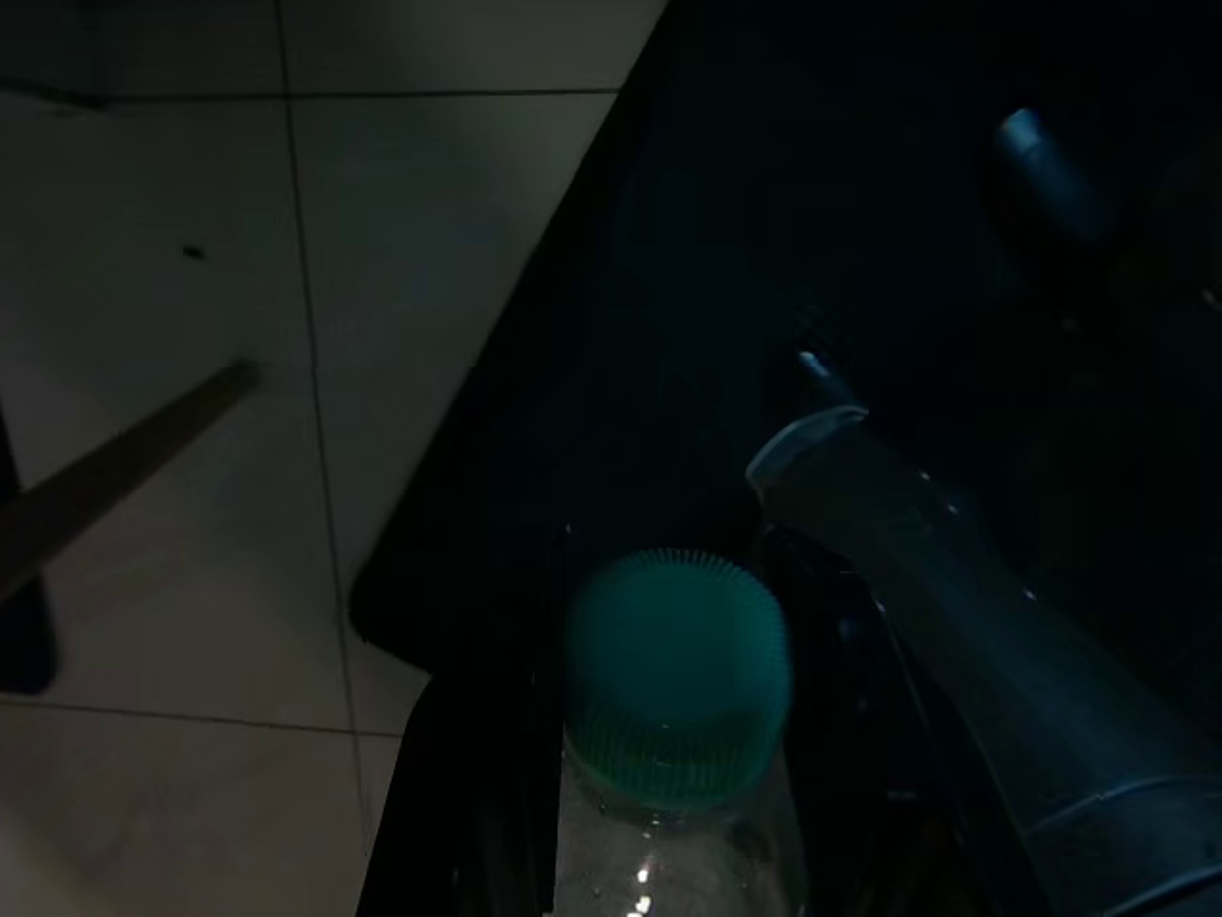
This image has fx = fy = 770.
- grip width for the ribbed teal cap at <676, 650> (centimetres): 2.4
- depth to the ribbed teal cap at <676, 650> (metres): 0.084
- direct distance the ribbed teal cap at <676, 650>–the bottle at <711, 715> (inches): 0.3
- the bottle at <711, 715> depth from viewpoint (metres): 0.080
